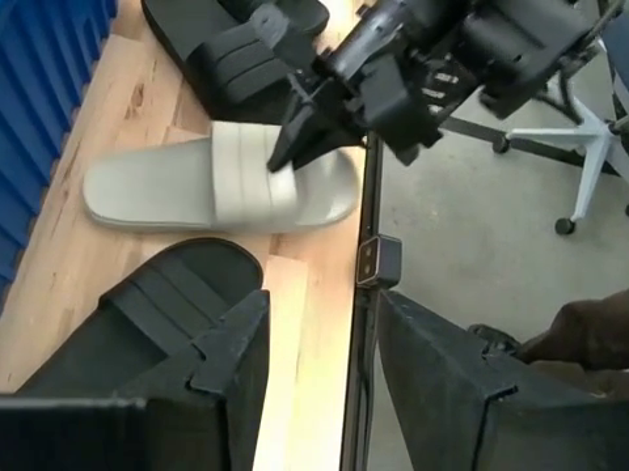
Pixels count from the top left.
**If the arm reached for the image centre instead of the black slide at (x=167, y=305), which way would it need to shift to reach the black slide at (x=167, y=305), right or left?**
Left

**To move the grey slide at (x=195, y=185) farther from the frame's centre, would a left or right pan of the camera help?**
Right

